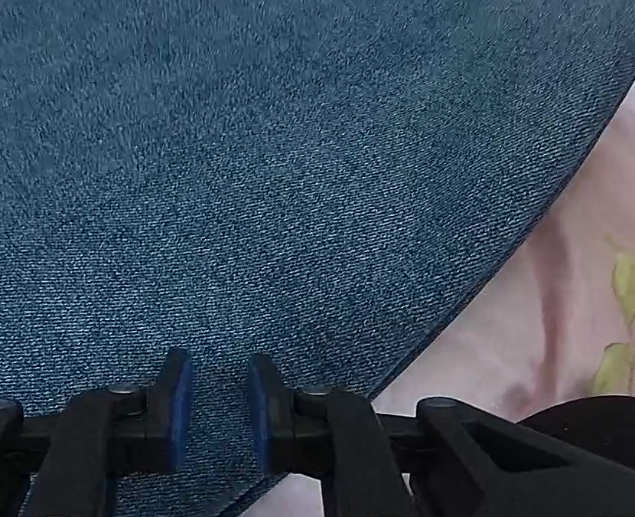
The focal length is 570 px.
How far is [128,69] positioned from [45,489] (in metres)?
0.147

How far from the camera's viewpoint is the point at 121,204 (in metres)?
0.155

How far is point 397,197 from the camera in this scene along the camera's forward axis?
17.7 centimetres

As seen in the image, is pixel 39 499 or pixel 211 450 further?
pixel 211 450

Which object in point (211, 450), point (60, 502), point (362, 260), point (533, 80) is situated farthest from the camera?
point (533, 80)

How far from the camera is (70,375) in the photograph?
0.442 ft

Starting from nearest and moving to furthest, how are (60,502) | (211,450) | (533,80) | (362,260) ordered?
(60,502)
(211,450)
(362,260)
(533,80)

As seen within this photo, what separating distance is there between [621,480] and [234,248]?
0.117m

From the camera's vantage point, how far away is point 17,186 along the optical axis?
15.0 centimetres

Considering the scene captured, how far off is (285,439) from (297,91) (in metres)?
0.123

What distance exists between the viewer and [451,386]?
19.3 centimetres

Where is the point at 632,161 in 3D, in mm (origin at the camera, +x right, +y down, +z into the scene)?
(167, -46, 259)

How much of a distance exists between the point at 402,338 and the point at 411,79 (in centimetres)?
9.1

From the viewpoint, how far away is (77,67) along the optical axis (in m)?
0.170

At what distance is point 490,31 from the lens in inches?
8.16

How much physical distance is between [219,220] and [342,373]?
0.056 m

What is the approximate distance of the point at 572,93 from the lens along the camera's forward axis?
8.01 inches

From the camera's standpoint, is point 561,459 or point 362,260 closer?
point 561,459

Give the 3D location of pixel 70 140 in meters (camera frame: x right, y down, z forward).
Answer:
(-0.076, -0.036, 0.159)

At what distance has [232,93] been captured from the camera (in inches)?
7.00

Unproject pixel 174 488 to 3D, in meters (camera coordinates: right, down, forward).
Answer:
(-0.035, 0.060, 0.134)

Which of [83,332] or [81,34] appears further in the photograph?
[81,34]

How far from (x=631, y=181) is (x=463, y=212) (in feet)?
0.445
